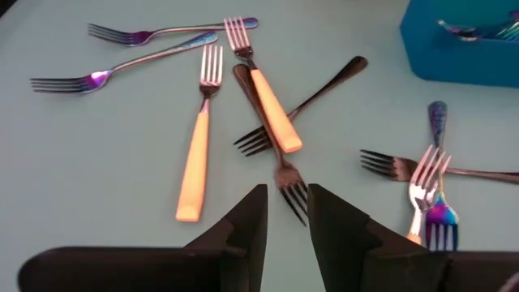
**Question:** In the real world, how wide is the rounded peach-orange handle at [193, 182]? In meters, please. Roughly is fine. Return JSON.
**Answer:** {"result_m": 0.02}

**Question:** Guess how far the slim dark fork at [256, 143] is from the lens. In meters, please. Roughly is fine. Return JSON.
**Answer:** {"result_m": 0.26}

